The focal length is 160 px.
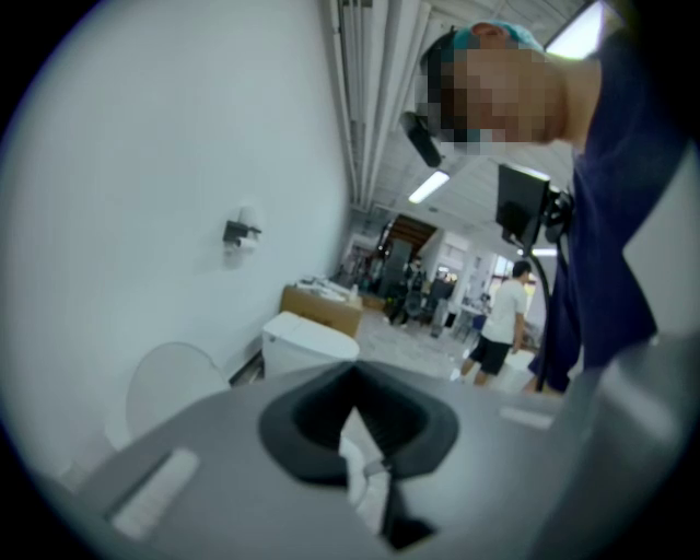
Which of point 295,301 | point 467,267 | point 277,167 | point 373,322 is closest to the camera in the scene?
point 277,167

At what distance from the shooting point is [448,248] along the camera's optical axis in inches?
157.27

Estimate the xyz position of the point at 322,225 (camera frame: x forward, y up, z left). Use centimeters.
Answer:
(213.8, 72.3, 39.6)

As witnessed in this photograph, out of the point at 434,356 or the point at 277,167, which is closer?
the point at 277,167

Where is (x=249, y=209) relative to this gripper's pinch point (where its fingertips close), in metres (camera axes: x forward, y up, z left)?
(0.565, 0.387, 0.491)

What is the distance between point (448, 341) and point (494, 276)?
287.7cm

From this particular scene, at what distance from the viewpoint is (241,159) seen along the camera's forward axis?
0.54 metres

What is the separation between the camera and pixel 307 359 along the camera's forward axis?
97.0cm

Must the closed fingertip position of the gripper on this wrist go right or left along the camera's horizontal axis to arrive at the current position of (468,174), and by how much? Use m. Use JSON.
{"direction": "right", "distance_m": 1.694}

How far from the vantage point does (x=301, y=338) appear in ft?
3.39

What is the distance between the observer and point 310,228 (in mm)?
1729

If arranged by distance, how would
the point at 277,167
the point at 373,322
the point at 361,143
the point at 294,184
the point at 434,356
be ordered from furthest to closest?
the point at 373,322 > the point at 434,356 > the point at 361,143 > the point at 294,184 > the point at 277,167

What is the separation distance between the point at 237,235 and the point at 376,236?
4.35 meters

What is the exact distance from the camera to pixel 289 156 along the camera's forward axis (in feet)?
2.88

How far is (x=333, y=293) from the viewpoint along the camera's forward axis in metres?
1.76

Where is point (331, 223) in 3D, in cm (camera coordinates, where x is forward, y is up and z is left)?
(266.2, 93.6, 32.7)

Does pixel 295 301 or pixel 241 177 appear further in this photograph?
pixel 295 301

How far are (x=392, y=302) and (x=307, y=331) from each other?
2.90 metres

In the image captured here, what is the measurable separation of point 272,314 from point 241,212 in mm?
983

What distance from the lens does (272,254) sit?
1.12 m

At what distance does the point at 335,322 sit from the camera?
1563 millimetres

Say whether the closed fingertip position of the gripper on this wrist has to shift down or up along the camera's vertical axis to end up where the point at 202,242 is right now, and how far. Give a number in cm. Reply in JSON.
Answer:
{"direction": "up", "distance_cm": 20.0}

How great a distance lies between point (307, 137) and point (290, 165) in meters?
0.31

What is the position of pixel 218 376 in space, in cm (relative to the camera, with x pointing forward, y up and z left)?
(36.0, -28.6, 38.9)

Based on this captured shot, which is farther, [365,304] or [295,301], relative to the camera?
[365,304]

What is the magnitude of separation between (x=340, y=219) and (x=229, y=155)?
2.92m

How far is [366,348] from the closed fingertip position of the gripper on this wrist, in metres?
2.19
